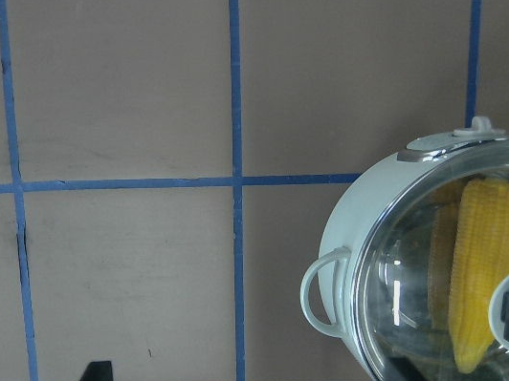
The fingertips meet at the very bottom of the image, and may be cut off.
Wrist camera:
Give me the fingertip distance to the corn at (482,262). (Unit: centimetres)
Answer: 31.4
